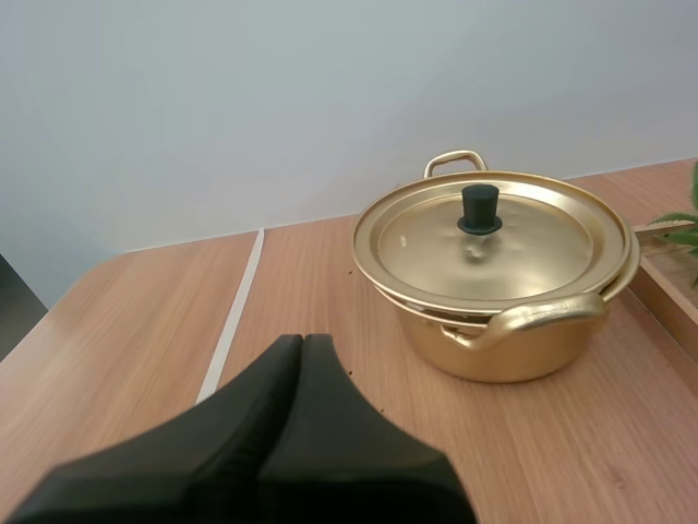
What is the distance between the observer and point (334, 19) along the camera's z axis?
1.252ft

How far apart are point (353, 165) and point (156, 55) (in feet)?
0.711

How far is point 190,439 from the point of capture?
0.065 metres

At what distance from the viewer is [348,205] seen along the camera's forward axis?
0.489 meters

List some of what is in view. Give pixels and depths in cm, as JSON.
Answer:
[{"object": "pot", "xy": [502, 273], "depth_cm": 23.8}]

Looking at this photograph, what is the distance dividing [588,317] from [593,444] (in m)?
0.084

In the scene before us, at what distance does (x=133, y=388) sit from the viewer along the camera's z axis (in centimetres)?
31.9

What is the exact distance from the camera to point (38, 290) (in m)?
0.554

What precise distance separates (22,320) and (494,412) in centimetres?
61.7

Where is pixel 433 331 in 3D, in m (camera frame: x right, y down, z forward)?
(0.043, 0.040, 0.240)

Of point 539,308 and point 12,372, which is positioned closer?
point 539,308

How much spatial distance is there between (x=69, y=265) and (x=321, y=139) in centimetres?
36.5

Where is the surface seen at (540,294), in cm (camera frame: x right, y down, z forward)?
(9.6, 1.8, 22.1)

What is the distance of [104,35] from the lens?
385 mm

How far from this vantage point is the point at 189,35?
1.271ft

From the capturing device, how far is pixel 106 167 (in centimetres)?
45.9

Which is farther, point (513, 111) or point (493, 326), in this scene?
point (513, 111)

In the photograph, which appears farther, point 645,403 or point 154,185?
point 154,185
